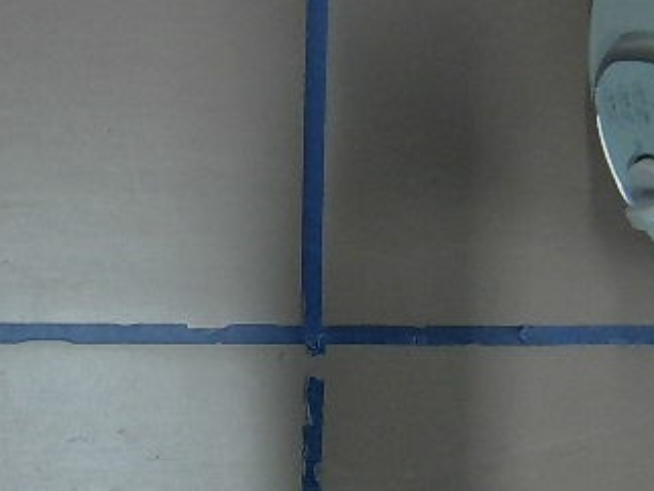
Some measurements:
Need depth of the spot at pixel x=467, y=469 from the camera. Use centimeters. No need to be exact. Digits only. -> 48
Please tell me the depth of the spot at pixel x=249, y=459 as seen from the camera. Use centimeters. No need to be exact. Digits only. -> 47
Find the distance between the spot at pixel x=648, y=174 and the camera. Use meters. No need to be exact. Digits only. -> 0.38
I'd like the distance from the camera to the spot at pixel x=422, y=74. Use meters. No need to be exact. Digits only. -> 0.45
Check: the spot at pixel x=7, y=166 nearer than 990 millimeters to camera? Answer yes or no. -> Yes.
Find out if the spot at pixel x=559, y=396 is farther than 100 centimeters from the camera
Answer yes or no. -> No.
